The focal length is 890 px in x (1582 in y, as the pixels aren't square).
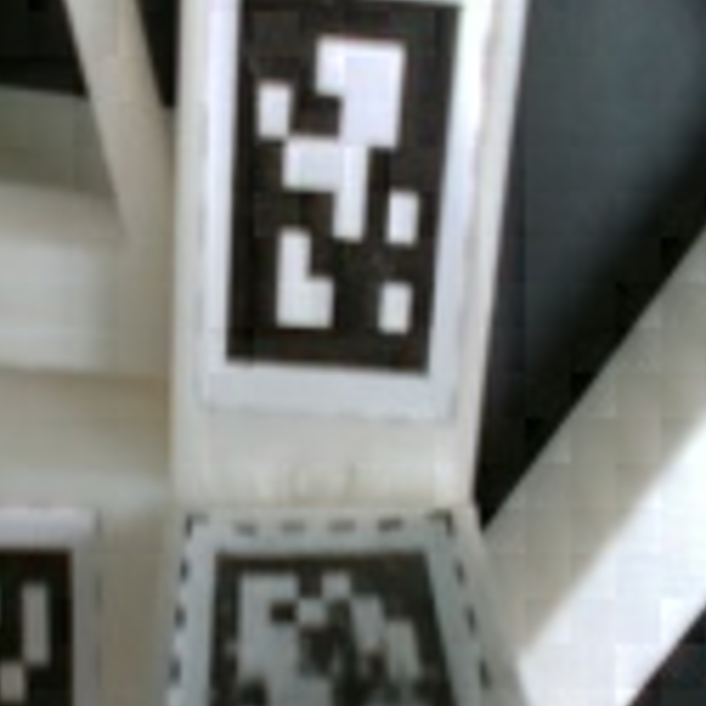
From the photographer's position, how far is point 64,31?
0.169m

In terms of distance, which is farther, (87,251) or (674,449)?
(674,449)

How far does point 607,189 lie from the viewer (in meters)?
0.192

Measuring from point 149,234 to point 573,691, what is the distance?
11.0 centimetres

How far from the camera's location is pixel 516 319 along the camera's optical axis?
0.194 metres

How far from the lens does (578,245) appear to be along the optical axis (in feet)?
0.635

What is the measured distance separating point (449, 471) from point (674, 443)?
0.086m

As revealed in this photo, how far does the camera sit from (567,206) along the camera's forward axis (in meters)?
0.192

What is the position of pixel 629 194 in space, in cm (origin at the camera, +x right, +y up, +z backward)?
(5.7, 1.8, -19.3)

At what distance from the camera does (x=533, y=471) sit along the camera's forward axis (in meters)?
0.198

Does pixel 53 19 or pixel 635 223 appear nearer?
pixel 53 19

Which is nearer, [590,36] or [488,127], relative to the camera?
[488,127]

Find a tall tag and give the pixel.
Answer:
(347, 144)

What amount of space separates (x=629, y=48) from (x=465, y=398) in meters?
0.101

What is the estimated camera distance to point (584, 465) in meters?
0.188

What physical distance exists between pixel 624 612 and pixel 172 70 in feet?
0.347

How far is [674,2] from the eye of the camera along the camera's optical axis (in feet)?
0.614

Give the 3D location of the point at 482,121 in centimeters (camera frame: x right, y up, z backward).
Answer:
(1.4, 1.4, -9.7)
